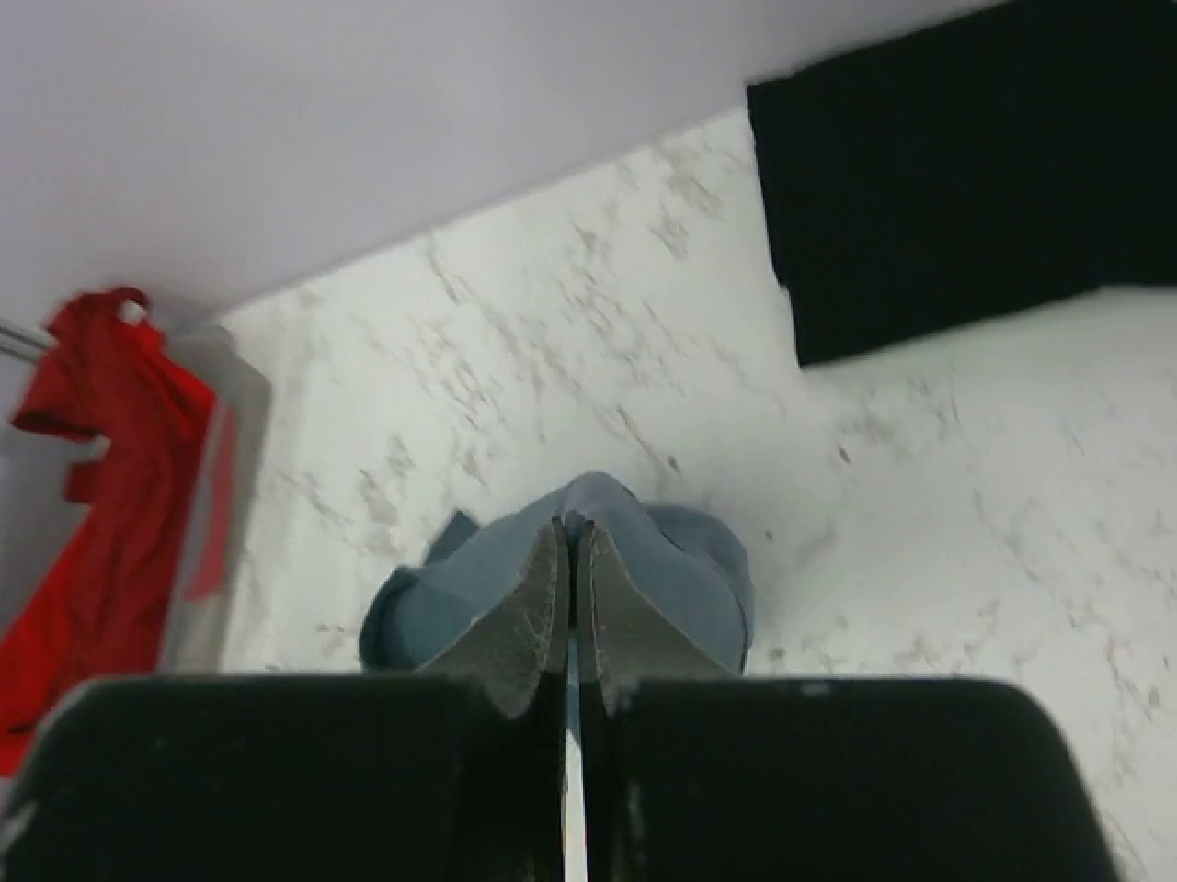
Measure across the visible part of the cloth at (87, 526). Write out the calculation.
Real size: about 44.3 cm
Edges: (47, 711), (139, 293)
Apparent size = sqrt((139 - 47)^2 + (711 - 293)^2) = 428 px
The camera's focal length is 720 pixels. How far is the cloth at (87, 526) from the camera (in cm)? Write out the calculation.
Distance from the camera = focal length * real size / apparent size = 720 * 44.3 / 428 = 74.5 cm
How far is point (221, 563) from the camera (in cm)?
72.3
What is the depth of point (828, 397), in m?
0.541
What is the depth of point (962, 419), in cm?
49.9
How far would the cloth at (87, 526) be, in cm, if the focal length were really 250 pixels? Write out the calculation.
Distance from the camera = focal length * real size / apparent size = 250 * 44.3 / 428 = 25.9 cm
